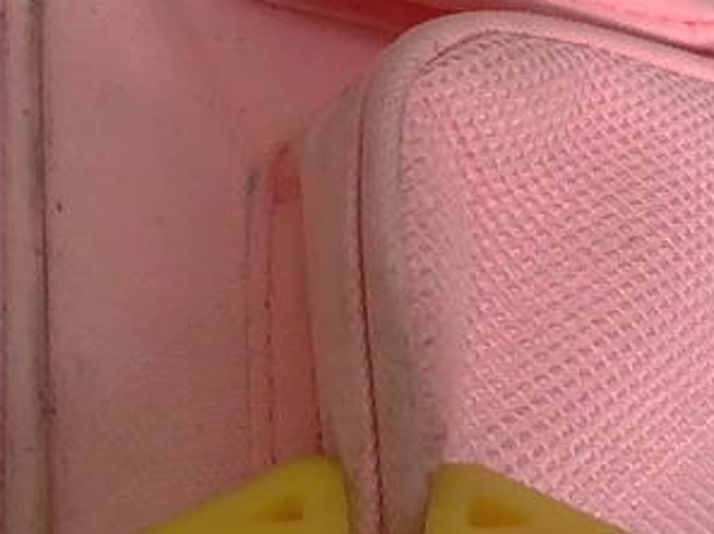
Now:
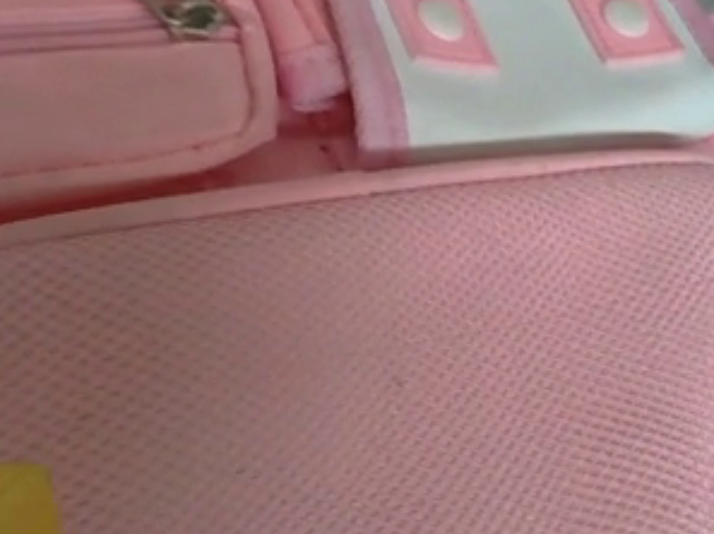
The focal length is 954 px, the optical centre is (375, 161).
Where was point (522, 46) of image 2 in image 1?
out of view
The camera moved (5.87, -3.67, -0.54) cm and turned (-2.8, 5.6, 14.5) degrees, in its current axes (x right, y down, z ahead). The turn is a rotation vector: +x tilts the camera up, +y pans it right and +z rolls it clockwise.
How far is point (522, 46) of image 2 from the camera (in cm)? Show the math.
Match in image 1: out of view, so can't triangulate
Depth by eye ≈ 22.6 cm
